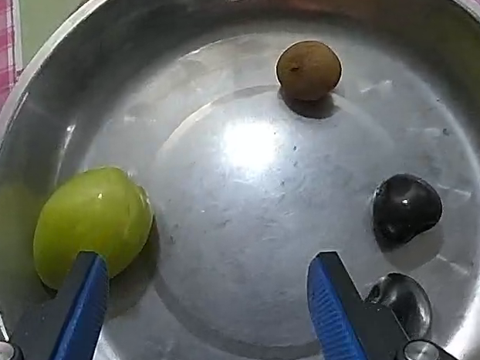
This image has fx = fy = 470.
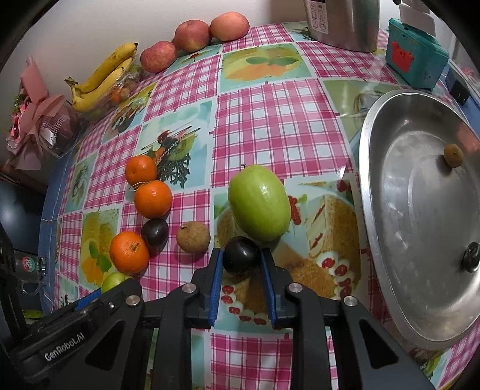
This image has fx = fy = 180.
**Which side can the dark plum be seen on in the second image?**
left

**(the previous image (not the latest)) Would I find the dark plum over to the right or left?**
right

